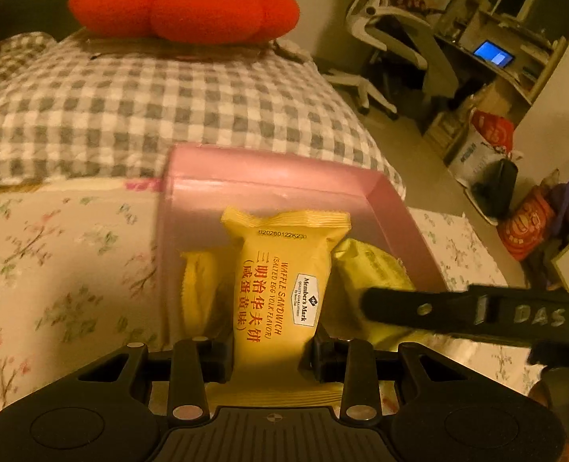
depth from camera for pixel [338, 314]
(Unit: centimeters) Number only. 15.8
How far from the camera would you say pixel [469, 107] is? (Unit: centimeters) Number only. 137.9
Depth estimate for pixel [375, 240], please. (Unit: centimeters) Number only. 33.1
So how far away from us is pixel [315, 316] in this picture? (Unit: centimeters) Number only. 12.3
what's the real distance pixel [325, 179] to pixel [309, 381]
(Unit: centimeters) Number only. 26.3
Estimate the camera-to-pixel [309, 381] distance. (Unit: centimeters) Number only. 11.5
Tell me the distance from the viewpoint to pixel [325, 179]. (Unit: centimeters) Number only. 34.4
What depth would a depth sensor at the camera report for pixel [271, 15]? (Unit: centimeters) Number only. 32.3
